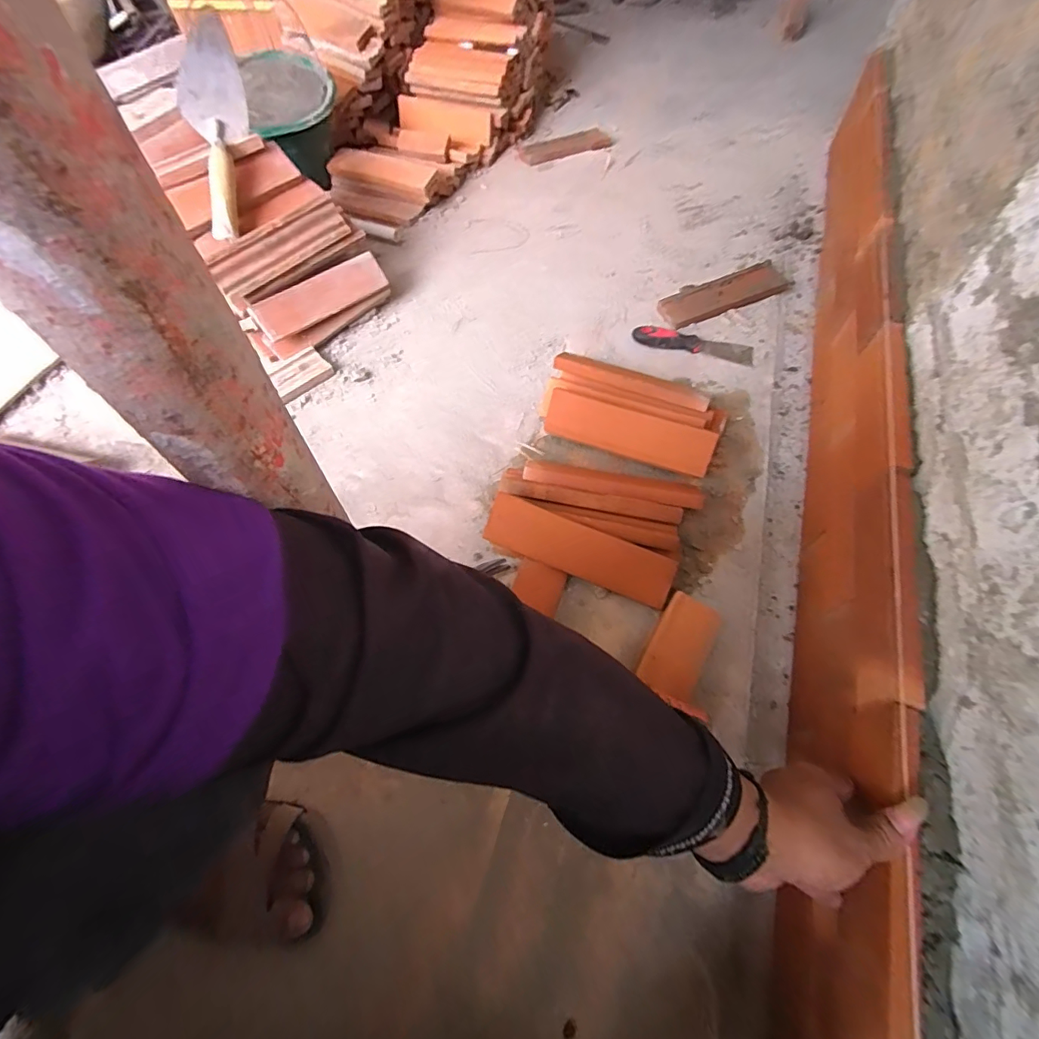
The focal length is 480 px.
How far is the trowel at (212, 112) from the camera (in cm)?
73.0
